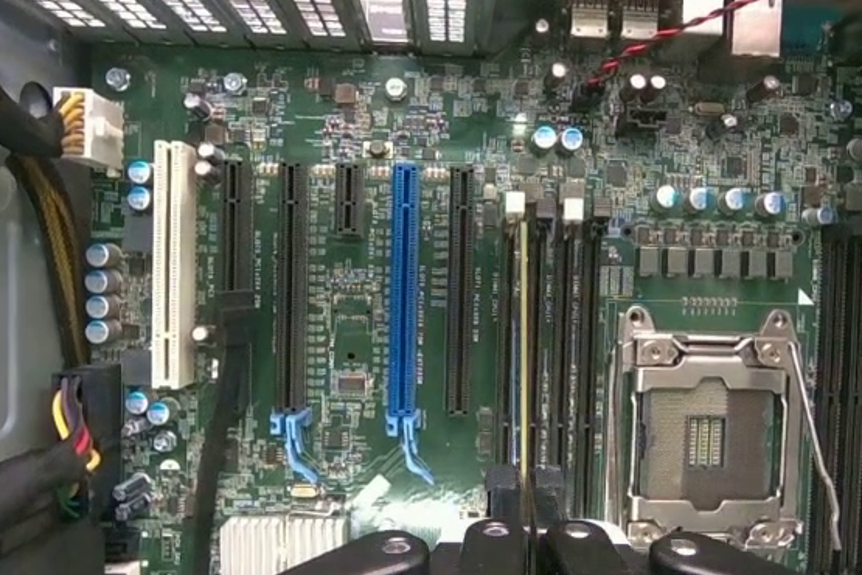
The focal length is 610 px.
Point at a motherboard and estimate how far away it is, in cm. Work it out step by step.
Location: (451, 268)
Opposite edges: (92, 338), (828, 333)
Size in pixels = sqrt((828 - 92)^2 + (338 - 333)^2) = 736 px
Real size: about 27.1 cm
Distance from the camera = focal length * real size / size in pixels = 610 * 27.1 / 736 = 22.5 cm
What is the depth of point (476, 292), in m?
0.228
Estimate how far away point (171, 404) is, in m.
0.222
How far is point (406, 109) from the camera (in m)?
0.226
